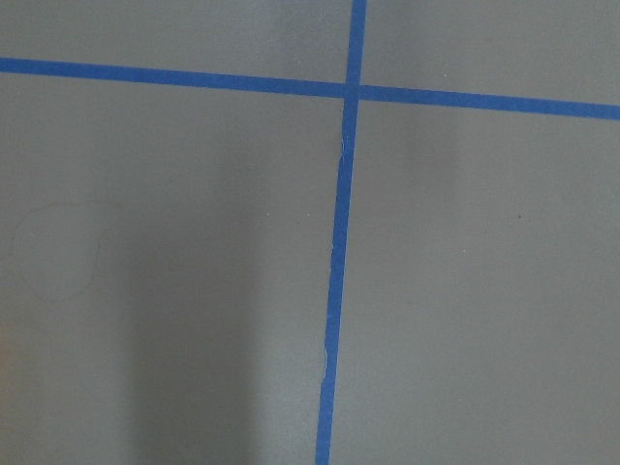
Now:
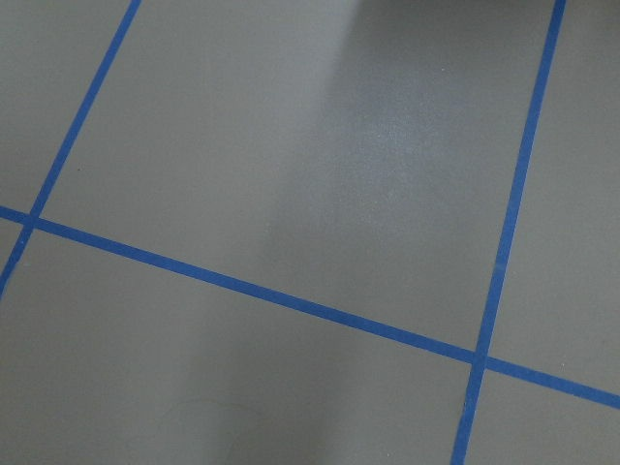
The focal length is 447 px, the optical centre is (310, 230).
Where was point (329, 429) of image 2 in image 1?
[200, 203]
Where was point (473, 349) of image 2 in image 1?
[342, 81]
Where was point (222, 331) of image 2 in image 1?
[52, 126]
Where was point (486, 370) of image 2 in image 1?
[361, 101]
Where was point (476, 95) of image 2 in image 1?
out of view
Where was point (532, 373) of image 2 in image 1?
[412, 93]
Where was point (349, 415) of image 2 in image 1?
[217, 183]
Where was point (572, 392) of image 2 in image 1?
[457, 104]
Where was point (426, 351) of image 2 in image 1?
[290, 95]
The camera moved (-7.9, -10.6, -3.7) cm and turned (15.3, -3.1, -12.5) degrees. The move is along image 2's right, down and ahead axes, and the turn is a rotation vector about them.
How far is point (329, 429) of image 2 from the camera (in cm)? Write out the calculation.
Match in image 1: (200, 203)
Lens distortion: small
Corrected for the turn = (200, 203) rotated by (-15.3, 3.1, 12.5) degrees = (219, 302)
Parallax in y = 302 - 429 = -127 px
Pixels from centre = 302 - 230 = 72 px
Depth = (focal length · move down - pixels from centre · move ahead) / parallax = (447 · (-10.6) - 72 · (-3.7)) / (-127) = (-4738.2 - (-266.4)) / (-127) = -4471.8 / (-127) = 35.2 cm
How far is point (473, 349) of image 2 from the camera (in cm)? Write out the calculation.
Match in image 1: (342, 81)
Lens distortion: small
Corrected for the turn = (342, 81) rotated by (-15.3, 3.1, 12.5) degrees = (382, 217)
Parallax in y = 217 - 349 = -132 px
Pixels from centre = 217 - 230 = -13 px
Depth = (focal length · move down - pixels from centre · move ahead) / parallax = (447 · (-10.6) - (-13) · (-3.7)) / (-132) = (-4738.2 - 48.1) / (-132) = -4786.3 / (-132) = 36.3 cm
